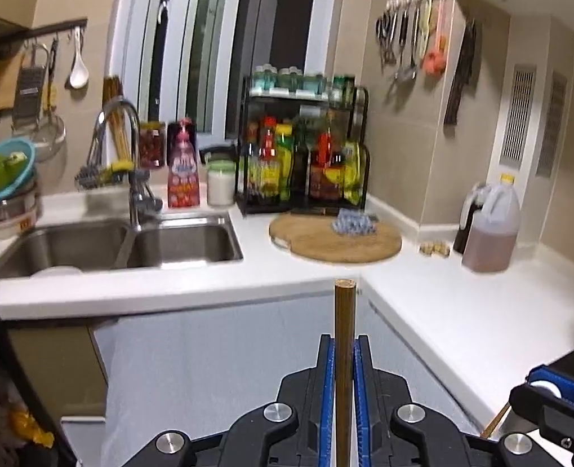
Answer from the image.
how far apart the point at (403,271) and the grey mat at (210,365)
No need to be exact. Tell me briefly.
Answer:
The distance of the point at (403,271) from the grey mat at (210,365) is about 47 cm.
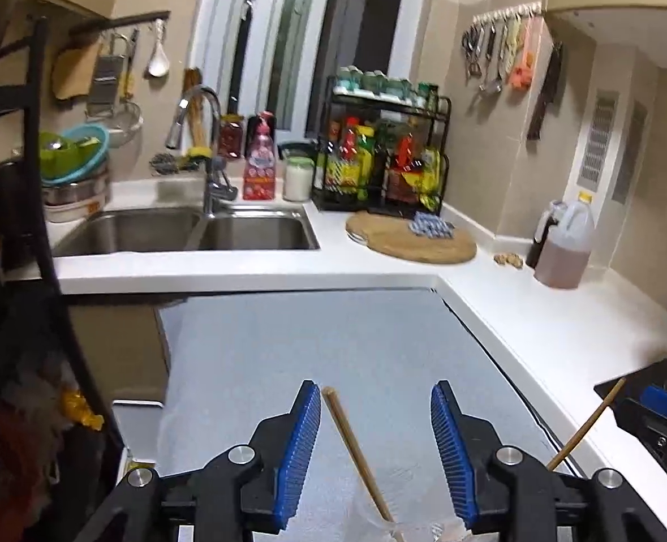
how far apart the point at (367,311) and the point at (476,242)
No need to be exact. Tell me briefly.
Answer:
The distance of the point at (367,311) from the point at (476,242) is about 47 cm.
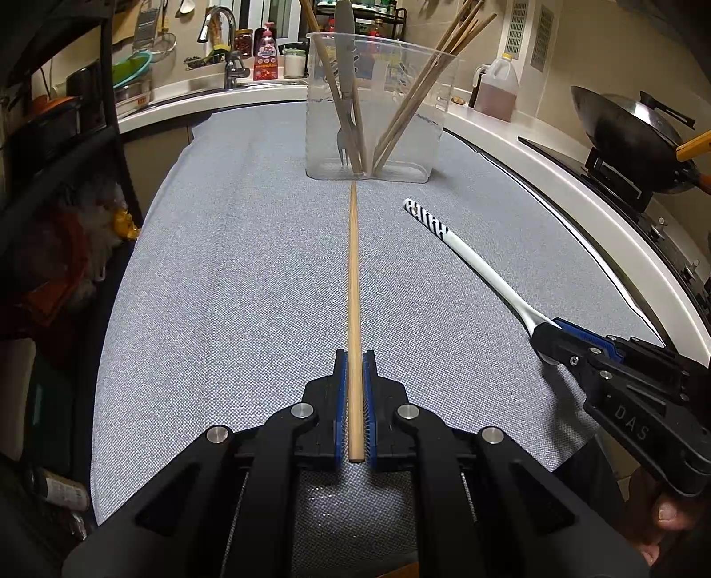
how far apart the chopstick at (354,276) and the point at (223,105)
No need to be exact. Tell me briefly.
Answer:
The distance of the chopstick at (354,276) from the point at (223,105) is about 68 cm.
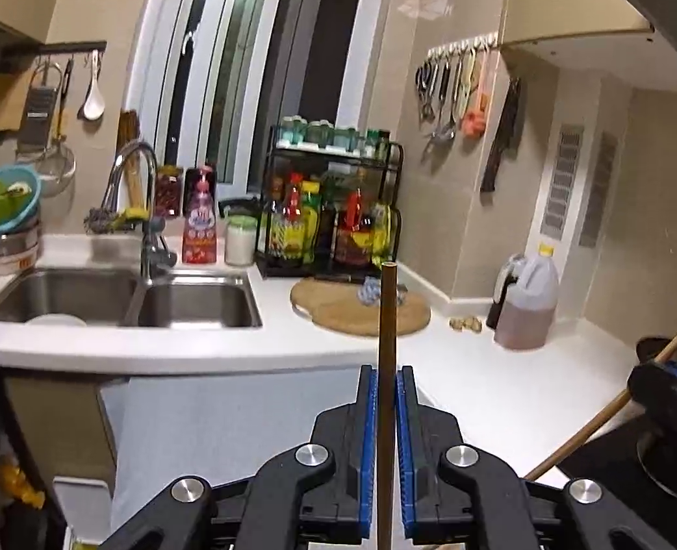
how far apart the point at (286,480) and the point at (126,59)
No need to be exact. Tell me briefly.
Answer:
The distance of the point at (286,480) from the point at (126,59) is about 126 cm.
